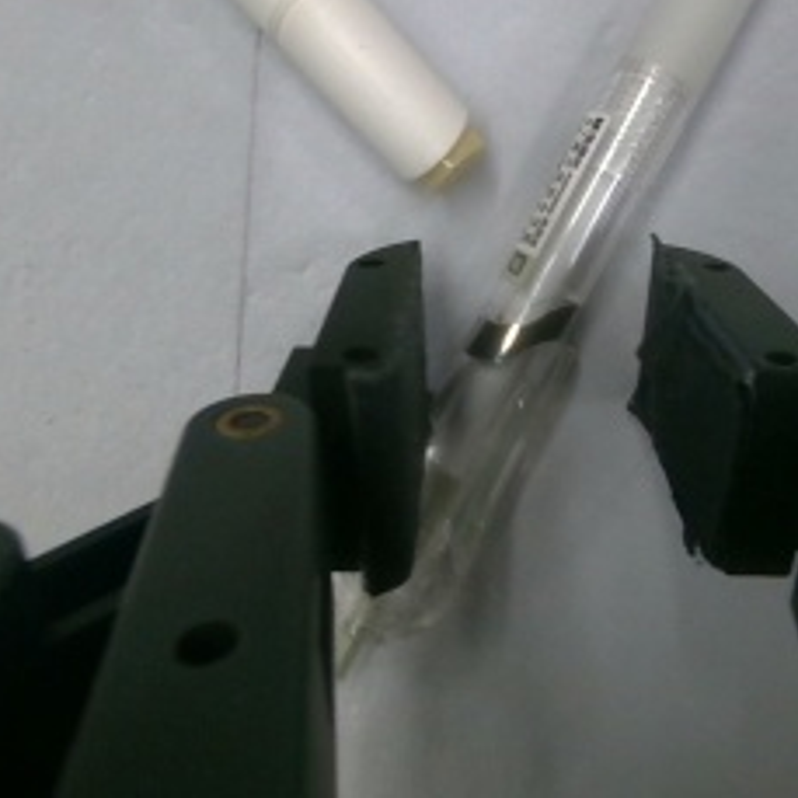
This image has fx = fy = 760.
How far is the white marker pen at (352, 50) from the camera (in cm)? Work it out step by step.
Actual span ≈ 1.3 cm
Opposite edges: (314, 86), (386, 20)
Apparent span = √((386 - 314)² + (86 - 20)²) = 98 px
Distance from the camera = focal length × actual span / apparent span = 760 × 1.3 / 98 = 10.1 cm
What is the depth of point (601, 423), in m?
0.111
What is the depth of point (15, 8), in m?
0.107
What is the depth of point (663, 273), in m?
0.099
